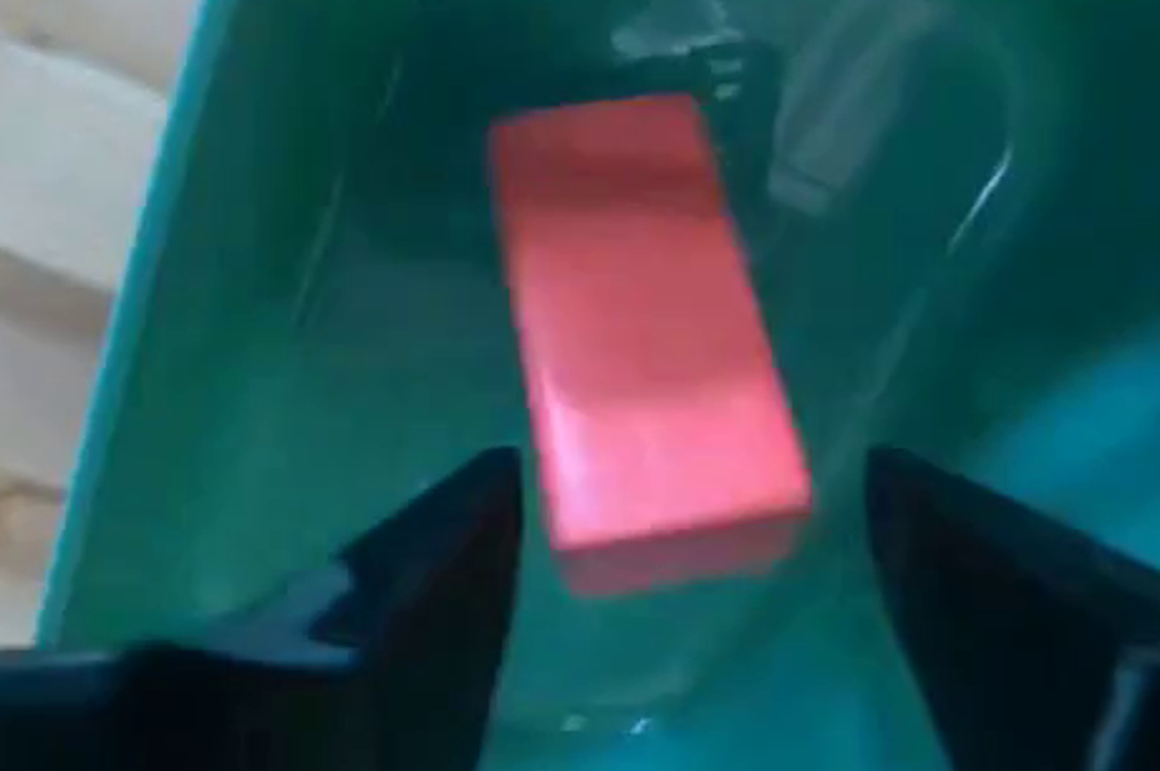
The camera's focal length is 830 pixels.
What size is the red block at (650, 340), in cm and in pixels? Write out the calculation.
Physical size: about 6.7 cm
Edges: (611, 100), (690, 575)
Size in pixels = sqrt((690 - 611)^2 + (575 - 100)^2) = 482 px
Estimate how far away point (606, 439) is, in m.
0.098
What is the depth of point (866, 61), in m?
0.142
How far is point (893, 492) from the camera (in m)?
0.095
